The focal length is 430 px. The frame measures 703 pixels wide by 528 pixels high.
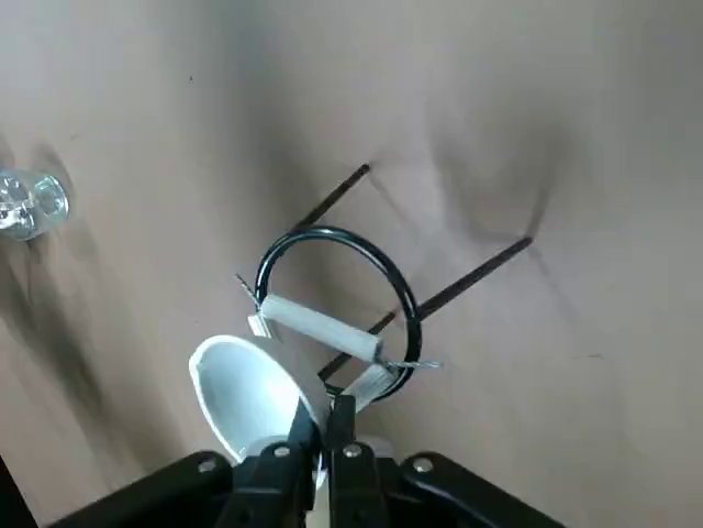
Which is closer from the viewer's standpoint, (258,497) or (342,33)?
(258,497)

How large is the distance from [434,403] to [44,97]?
474 mm

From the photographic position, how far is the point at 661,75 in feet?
0.656

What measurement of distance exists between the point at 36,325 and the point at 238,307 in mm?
412

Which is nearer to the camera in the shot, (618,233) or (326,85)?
(618,233)

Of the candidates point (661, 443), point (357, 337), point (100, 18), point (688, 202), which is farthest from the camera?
point (100, 18)

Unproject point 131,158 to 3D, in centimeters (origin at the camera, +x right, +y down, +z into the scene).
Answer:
(-20.6, -9.9, 39.3)

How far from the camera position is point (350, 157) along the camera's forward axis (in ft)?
0.948

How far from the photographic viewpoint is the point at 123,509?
3.43 inches

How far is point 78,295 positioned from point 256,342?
484mm

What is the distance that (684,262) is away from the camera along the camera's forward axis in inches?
8.66

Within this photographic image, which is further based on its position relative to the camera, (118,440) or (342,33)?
(118,440)

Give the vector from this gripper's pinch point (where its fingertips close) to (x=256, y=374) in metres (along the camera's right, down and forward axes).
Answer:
(-0.029, -0.013, 0.008)

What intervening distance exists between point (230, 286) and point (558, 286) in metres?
0.270

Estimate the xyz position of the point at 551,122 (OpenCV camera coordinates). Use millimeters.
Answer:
(107, -77, 227)

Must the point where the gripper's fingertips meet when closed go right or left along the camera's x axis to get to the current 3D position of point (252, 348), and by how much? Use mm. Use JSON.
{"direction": "left", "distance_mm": 26}

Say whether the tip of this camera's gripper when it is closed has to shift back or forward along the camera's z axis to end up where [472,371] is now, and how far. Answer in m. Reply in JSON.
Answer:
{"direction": "forward", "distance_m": 0.144}

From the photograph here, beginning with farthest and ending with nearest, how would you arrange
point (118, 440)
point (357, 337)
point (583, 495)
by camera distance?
point (118, 440)
point (583, 495)
point (357, 337)

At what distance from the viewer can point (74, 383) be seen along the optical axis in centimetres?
61.0

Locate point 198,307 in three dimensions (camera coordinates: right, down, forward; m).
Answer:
(-0.153, 0.041, 0.419)

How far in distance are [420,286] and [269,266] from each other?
139mm

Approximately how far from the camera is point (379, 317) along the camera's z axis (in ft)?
1.050

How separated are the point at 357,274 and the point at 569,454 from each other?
190 millimetres

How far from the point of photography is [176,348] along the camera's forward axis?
18.10 inches

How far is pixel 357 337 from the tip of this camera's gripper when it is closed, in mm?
30

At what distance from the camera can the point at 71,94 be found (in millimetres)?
403

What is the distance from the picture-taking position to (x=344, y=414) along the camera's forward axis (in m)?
0.133
